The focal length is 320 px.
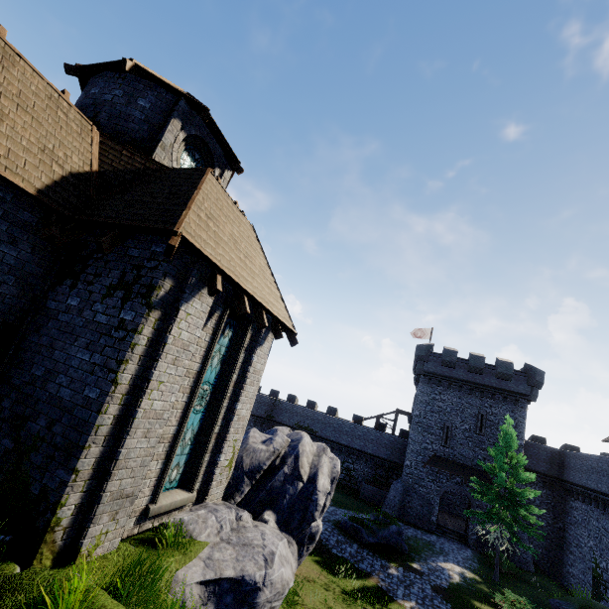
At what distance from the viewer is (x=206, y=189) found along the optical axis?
27.0ft

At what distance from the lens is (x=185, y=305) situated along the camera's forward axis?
6.75 m

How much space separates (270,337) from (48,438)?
248 inches

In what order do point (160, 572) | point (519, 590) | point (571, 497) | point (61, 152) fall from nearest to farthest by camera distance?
point (160, 572) → point (61, 152) → point (519, 590) → point (571, 497)

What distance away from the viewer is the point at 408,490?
31.0m

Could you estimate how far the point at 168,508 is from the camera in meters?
7.51

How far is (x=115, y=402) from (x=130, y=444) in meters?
0.93

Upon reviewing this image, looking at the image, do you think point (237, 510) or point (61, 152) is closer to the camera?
point (61, 152)

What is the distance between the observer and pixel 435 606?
52.8 feet

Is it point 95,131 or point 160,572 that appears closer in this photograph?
point 160,572

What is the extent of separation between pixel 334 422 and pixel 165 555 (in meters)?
33.5

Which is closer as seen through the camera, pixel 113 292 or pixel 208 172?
pixel 113 292

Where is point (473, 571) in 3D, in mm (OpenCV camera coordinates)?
(11738, 18577, 22138)

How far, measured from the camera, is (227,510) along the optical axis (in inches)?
343

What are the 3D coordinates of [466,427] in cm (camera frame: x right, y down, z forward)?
(1603, 1223, 3150)

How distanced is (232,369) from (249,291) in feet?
8.14

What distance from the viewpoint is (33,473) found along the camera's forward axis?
548cm

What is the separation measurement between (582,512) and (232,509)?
1285 inches

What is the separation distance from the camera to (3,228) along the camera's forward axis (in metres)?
6.23

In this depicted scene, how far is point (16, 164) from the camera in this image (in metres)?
6.05

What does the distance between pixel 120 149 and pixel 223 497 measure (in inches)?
429

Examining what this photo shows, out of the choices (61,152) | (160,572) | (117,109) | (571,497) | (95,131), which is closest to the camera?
(160,572)

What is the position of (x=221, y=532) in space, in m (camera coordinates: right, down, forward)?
(-2.08, 5.71, 7.97)
